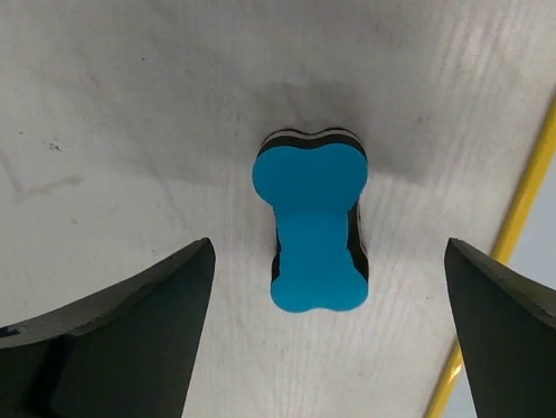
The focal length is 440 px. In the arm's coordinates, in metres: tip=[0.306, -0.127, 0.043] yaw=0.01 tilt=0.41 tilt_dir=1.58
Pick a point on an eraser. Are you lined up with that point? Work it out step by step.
Eraser: at (312, 225)
Where the gripper would land: (329, 229)
Gap right in the image ≈ -0.007 m
Gap up in the image ≈ 0.001 m
Image right, in the arm's axes = (cos(yaw), sin(yaw)) = (cos(0.01), sin(0.01)) = (1.000, 0.010)
Image up, in the arm's axes = (-sin(yaw), cos(yaw)) = (-0.010, 1.000)
Move = gap right × image right + gap up × image up = -0.007 × (1.000, 0.010) + 0.001 × (-0.010, 1.000) = (-0.007, 0.001) m
Goal = tip + move = (0.306, -0.127) + (-0.007, 0.001) = (0.299, -0.126) m
Distance to move = √((-0.007)² + 0.001²) = 0.007 m
Lined up (within 0.02 m)? 0.007 < 0.02, so yes
